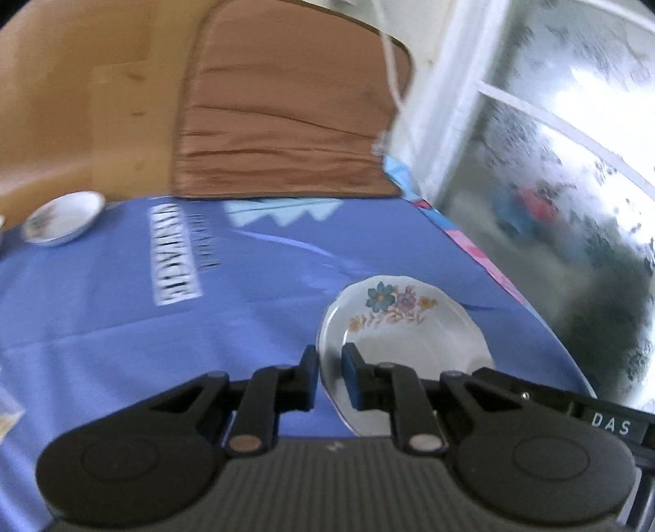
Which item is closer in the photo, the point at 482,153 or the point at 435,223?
the point at 435,223

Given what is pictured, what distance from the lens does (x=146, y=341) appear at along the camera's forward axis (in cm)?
19.0

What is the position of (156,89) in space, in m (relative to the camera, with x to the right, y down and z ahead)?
(-0.243, -0.261, 0.300)

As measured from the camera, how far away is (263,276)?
10.54 inches

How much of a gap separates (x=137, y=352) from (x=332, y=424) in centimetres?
14.6

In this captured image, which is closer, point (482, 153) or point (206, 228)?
point (206, 228)

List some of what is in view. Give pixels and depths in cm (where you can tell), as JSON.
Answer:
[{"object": "small dish", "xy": [64, 219]}, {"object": "brown cushion", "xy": [287, 119], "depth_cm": 41.6}, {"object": "flowered plate", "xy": [403, 327], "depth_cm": 18.6}, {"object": "blue tablecloth", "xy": [123, 311], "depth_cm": 20.2}]

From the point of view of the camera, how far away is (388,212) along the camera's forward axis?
1.408 feet

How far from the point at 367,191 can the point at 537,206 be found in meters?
0.298

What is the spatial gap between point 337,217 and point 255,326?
208 mm

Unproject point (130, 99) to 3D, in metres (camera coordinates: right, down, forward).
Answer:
(-0.277, -0.246, 0.289)

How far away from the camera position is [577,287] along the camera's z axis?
0.390 m

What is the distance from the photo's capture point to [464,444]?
0.054 meters

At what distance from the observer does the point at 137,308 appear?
209 mm

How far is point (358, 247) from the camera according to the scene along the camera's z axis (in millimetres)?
337

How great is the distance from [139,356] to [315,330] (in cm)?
13.6

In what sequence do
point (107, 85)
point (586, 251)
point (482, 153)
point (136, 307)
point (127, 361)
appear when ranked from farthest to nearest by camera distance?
point (482, 153)
point (586, 251)
point (107, 85)
point (136, 307)
point (127, 361)

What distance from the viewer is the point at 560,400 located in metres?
0.106
